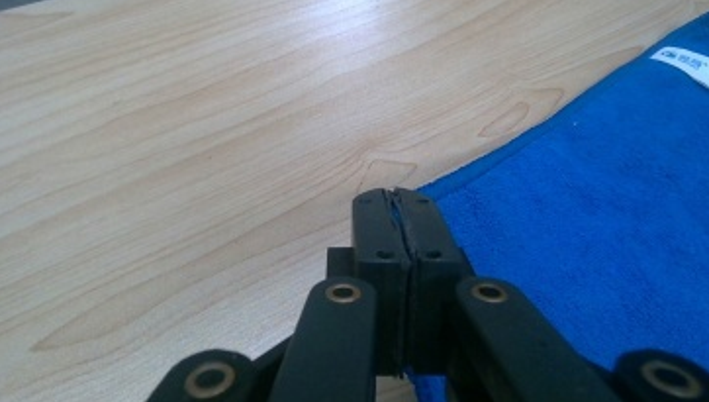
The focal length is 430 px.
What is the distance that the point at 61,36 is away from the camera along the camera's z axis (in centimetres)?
21.1

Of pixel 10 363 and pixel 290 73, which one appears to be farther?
pixel 290 73

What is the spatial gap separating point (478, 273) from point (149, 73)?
0.581ft

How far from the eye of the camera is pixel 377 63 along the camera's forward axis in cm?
22.3

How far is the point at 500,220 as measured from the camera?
0.179m

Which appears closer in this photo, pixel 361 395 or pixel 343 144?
pixel 361 395

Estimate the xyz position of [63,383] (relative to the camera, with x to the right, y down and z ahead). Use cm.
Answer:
(-9.3, 5.8, 13.3)

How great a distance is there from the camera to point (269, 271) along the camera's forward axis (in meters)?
0.159

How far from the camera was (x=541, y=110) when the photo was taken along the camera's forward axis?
0.712 ft

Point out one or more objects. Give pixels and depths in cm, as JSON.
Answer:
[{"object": "cloth", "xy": [614, 220], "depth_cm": 18.4}, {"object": "label", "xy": [690, 65], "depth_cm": 24.2}]

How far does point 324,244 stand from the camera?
16.7 cm

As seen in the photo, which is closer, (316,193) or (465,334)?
(465,334)

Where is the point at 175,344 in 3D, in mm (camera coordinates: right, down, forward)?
(-61, 48, 142)

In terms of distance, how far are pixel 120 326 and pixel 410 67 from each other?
0.176 meters

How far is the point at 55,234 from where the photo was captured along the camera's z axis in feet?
0.517

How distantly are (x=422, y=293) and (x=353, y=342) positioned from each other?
0.024 metres

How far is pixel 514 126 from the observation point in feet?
0.686

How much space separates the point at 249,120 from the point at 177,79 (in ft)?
0.146
